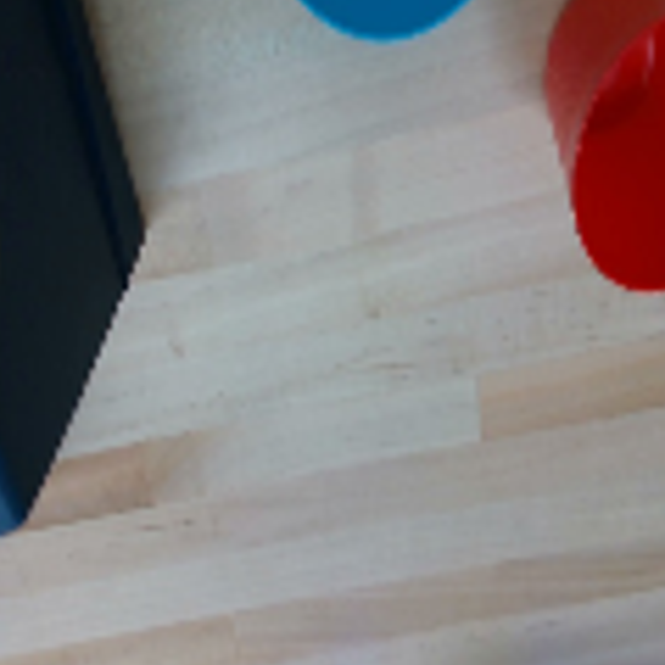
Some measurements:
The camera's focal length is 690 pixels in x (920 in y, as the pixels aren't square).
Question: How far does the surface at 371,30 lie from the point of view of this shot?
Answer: 25.3 centimetres

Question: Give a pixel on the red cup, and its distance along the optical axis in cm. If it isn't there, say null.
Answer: 628,136, 30.2 centimetres

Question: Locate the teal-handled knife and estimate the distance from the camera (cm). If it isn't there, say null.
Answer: null

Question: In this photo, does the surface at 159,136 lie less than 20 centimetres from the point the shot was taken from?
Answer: no

